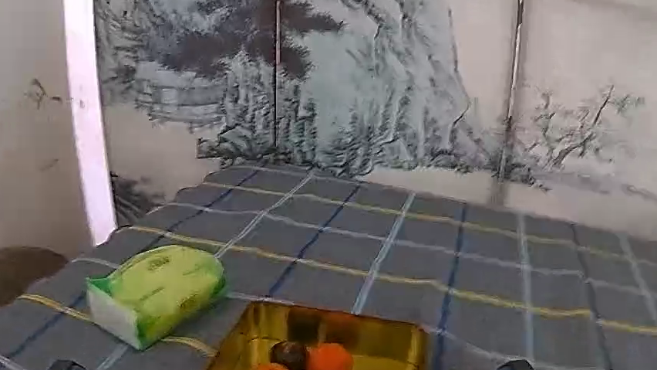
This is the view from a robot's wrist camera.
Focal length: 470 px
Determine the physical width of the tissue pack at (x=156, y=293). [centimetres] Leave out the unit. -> 8.8
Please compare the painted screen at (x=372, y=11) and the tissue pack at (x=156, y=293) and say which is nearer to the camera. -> tissue pack
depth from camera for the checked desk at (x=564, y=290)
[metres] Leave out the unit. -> 0.570
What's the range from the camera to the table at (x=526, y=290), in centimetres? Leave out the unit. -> 57.2
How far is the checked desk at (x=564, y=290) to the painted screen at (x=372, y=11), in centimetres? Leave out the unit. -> 63.3
